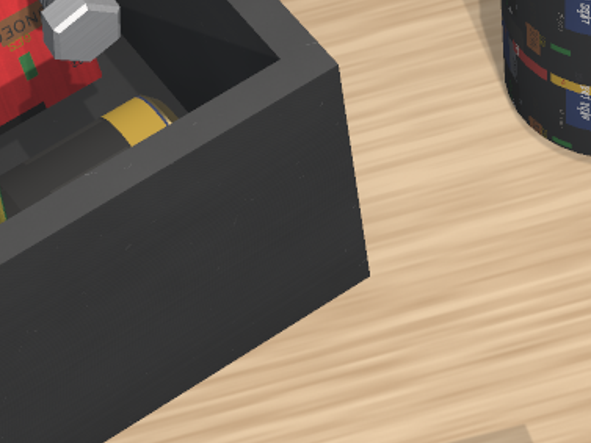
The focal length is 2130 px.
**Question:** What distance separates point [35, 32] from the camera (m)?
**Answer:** 0.784

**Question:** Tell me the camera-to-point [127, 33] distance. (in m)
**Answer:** 0.832

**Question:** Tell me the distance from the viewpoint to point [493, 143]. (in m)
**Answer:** 0.795

